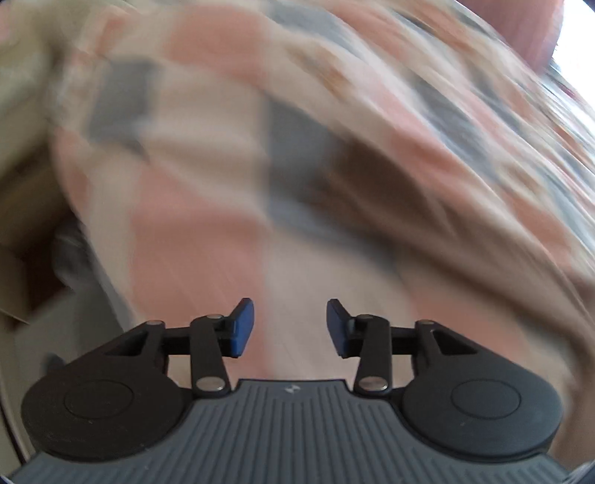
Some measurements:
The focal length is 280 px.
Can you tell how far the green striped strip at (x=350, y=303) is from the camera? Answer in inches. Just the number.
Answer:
Green striped strip not found
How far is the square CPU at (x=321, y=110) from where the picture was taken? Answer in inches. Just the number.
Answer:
No square CPU visible
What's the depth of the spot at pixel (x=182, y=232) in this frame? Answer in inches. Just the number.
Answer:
9.1
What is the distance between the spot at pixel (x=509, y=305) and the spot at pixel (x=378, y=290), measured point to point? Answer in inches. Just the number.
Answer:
6.1
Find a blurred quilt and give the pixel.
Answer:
(x=208, y=223)
